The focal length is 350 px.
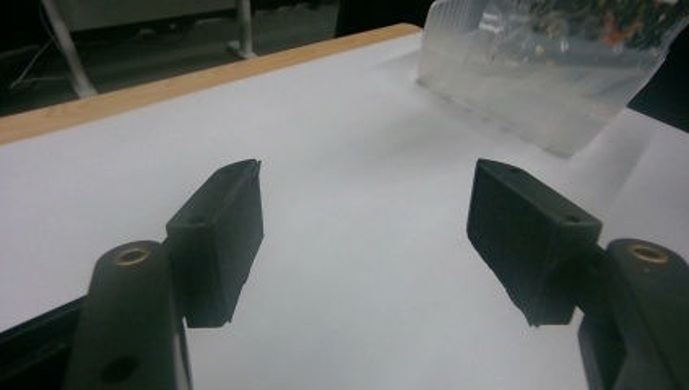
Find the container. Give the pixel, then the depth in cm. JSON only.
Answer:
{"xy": [520, 93], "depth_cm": 37.9}

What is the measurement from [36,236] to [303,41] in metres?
2.177

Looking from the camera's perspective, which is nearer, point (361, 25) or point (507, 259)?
point (507, 259)

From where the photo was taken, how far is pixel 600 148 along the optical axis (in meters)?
0.412

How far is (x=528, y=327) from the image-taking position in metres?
0.234

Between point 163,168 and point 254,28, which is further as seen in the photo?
point 254,28

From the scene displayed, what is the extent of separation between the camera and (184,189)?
10.93 inches

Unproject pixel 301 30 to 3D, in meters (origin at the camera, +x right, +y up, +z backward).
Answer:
(-0.285, 1.087, -2.311)

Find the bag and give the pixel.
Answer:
(585,28)

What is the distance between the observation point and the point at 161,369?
4.7 centimetres

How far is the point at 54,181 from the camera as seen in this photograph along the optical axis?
0.873 feet

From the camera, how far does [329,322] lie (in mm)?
217

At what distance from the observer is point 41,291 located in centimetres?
20.6

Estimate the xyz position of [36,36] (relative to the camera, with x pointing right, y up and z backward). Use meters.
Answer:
(-1.315, 0.678, -1.497)

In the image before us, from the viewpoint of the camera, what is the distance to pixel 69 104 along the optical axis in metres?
0.363

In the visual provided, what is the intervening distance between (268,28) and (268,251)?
2326mm

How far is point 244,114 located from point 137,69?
5.407 feet

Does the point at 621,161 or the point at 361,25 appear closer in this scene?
the point at 621,161

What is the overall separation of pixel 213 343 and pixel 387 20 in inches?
57.27
